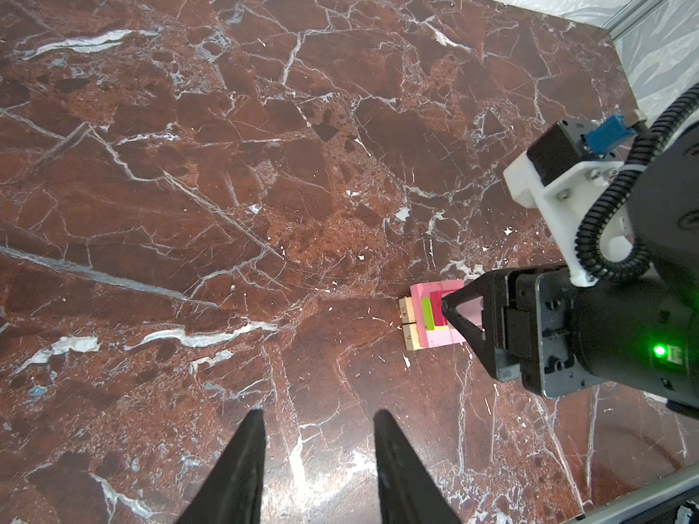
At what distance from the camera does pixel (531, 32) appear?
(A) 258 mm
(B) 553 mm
(B)
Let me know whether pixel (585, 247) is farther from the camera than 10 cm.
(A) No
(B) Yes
(B)
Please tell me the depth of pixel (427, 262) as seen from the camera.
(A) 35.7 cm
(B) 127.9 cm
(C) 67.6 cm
(A)
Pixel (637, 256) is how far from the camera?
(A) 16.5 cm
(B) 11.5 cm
(A)
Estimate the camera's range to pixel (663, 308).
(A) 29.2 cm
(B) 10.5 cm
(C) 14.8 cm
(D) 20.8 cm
(C)
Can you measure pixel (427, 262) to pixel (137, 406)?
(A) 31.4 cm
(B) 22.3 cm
(A)
